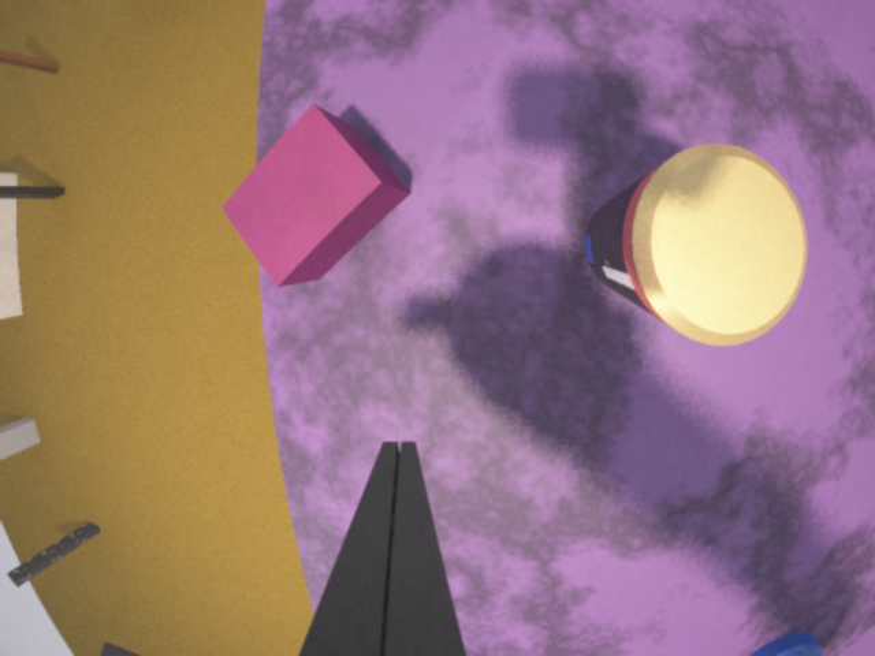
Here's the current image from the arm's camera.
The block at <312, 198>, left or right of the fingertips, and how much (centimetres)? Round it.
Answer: left by 5 centimetres
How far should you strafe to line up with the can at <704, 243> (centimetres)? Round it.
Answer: right by 8 centimetres
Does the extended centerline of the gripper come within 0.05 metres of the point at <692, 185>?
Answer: no
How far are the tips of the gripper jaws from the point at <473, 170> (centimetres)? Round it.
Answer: 17 centimetres
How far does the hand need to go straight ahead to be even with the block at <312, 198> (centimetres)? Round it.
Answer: 13 centimetres
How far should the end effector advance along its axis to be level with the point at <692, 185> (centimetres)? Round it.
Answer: 2 centimetres
